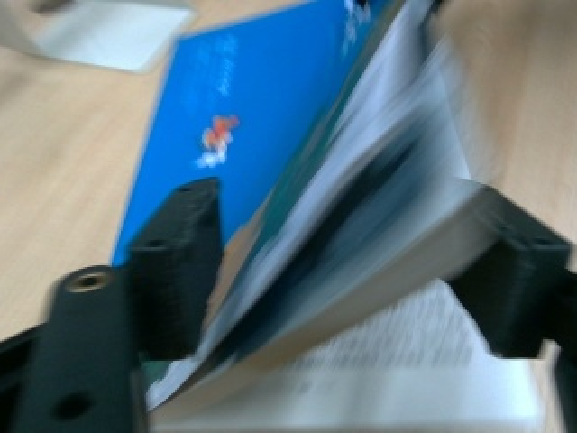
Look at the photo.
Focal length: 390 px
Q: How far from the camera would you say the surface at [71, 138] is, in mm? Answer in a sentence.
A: From where the picture was taken, the surface at [71, 138] is about 279 millimetres away.
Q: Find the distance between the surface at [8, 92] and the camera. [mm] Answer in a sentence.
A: The surface at [8, 92] appears at a camera distance of 321 millimetres.
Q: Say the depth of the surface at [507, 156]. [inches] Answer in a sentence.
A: Along the camera's viewing axis, the surface at [507, 156] is 8.5 inches out.
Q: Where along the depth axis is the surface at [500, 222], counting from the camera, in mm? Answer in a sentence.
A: In camera coordinates, the surface at [500, 222] has a depth of 76 millimetres.
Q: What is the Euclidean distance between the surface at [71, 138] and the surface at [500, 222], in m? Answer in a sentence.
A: In the real scene, the surface at [71, 138] and the surface at [500, 222] are separated by 0.286 metres, point to point.
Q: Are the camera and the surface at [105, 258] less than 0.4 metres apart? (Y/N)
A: Y
